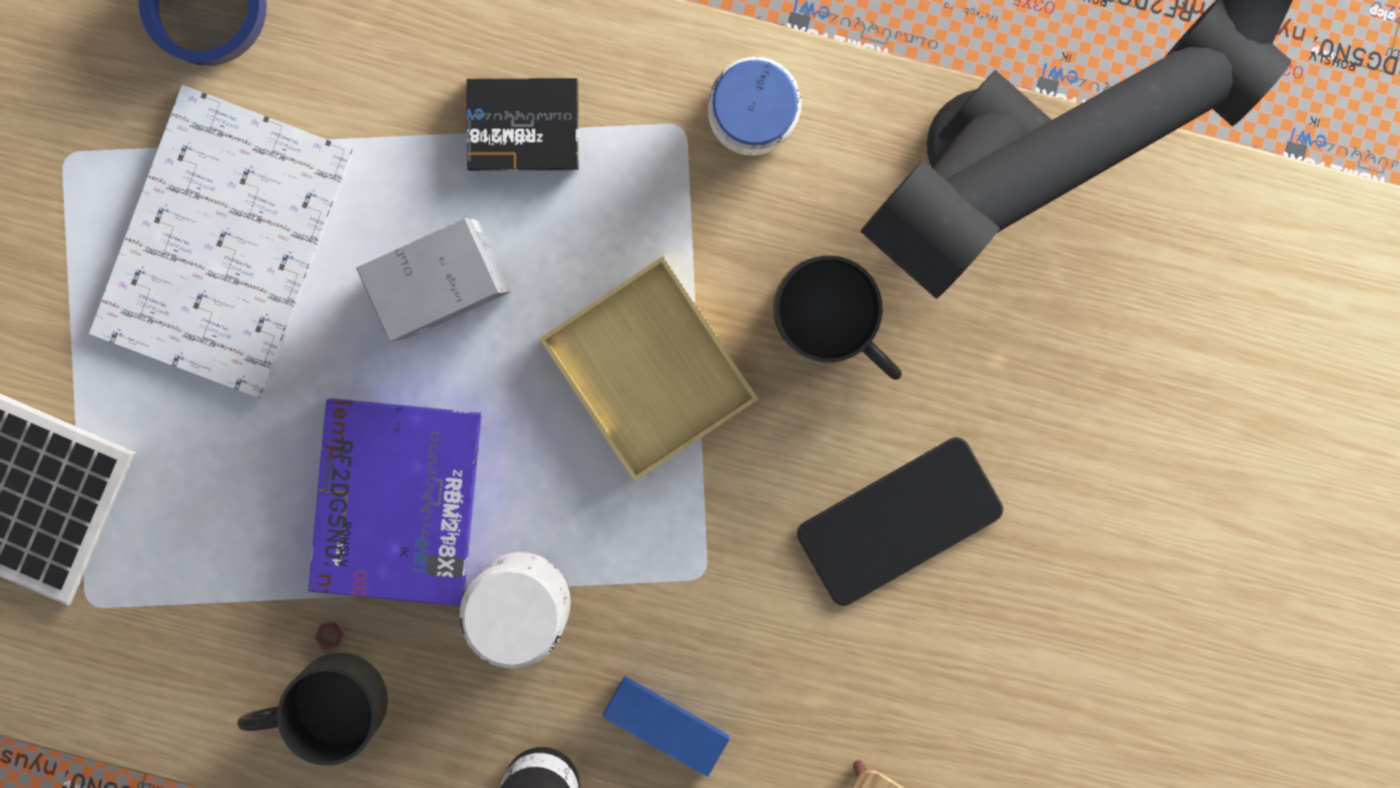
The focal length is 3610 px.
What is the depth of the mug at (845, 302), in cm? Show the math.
Actual size ≈ 8.0 cm
Endpoints: (831, 362), (855, 262)
Apparent size = √((855 − 831)² + (362 − 262)²) = 103 px
Depth = focal length × actual size ÷ apparent size = 3610 × 8.0 ÷ 103 = 280.4 cm
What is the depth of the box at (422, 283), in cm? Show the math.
Actual size ≈ 9.7 cm
Endpoints: (373, 306), (492, 252)
Apparent size = √((492 − 373)² + (306 − 252)²) = 131 px
Depth = focal length × actual size ÷ apparent size = 3610 × 9.7 ÷ 131 = 267.3 cm
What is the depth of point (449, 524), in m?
2.791
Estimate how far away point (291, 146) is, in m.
2.807
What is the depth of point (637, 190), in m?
2.819
